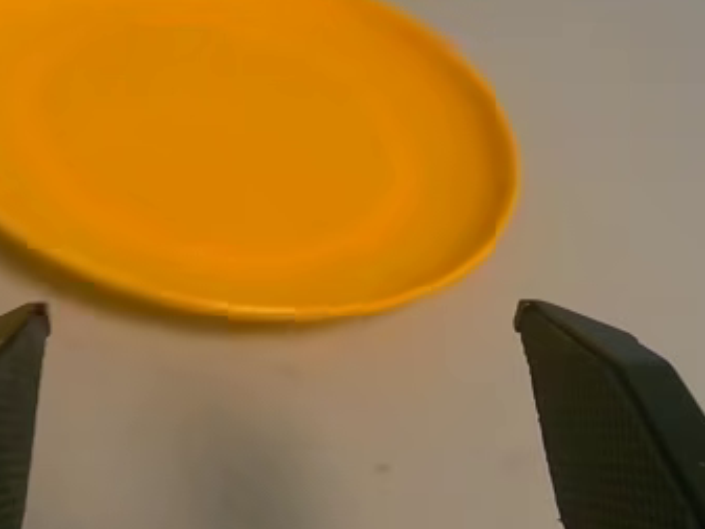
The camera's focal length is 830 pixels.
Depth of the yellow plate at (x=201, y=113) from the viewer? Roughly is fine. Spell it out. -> Twenty-seven centimetres
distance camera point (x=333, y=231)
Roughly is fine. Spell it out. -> Twenty-five centimetres
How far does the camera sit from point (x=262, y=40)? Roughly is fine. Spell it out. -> Thirty centimetres
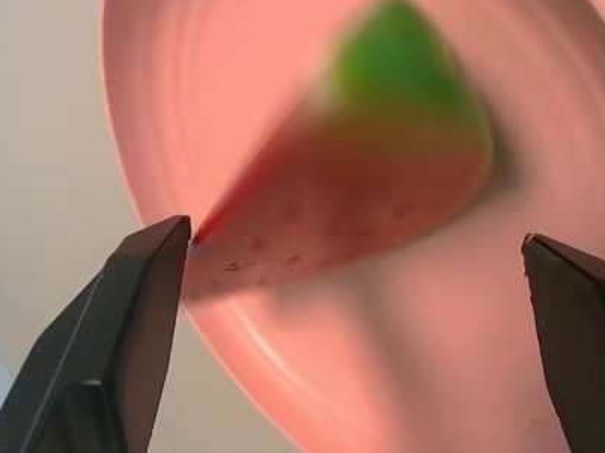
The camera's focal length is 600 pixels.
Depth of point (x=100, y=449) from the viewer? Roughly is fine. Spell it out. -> Eight centimetres
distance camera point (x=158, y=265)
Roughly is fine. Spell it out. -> Ten centimetres
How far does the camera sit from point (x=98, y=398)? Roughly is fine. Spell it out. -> Eight centimetres
